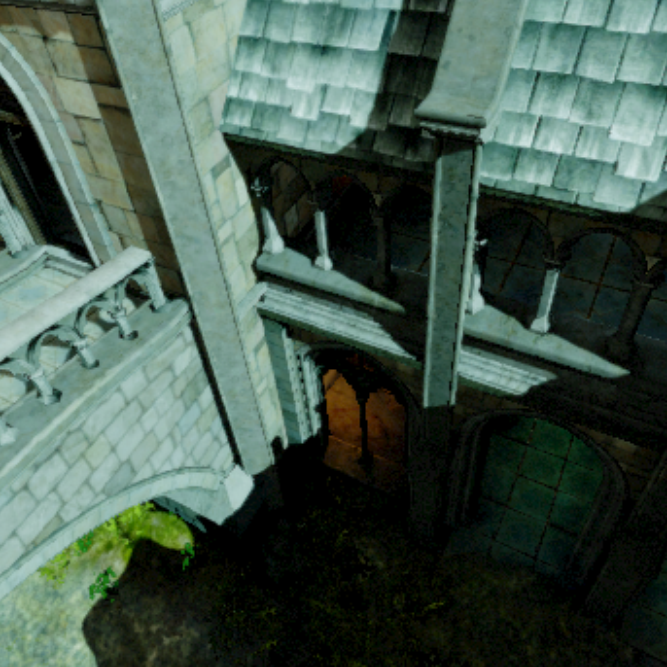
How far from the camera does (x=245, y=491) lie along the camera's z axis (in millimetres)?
11874

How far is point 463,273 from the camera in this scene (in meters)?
7.66

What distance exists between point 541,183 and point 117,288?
5.22 meters

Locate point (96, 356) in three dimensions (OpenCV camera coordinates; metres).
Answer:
(-3.15, 0.29, 8.05)

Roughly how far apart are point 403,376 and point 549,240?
372 centimetres

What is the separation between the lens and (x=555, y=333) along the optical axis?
27.2 ft

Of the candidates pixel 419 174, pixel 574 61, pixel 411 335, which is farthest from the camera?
pixel 411 335

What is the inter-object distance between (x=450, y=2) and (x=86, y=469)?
7.22m

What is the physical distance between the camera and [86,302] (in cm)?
726

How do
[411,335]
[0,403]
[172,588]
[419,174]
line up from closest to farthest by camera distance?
1. [419,174]
2. [0,403]
3. [411,335]
4. [172,588]

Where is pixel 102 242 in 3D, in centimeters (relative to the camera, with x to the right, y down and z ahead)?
(-342, -136, 888)

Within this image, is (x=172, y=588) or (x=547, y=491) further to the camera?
(x=547, y=491)

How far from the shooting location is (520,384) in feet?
29.1

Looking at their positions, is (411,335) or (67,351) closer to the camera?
(67,351)

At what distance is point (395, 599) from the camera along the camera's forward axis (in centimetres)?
1229

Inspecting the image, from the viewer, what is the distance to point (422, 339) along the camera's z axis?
929 centimetres

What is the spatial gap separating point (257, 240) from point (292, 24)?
3.37 m

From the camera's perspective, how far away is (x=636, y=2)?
601 cm

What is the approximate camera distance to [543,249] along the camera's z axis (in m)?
7.50

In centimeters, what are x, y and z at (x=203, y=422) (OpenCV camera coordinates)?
(-224, 149, 1054)

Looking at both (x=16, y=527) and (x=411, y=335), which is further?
(x=411, y=335)

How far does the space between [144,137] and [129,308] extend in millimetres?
3399

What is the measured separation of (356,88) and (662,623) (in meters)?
10.7
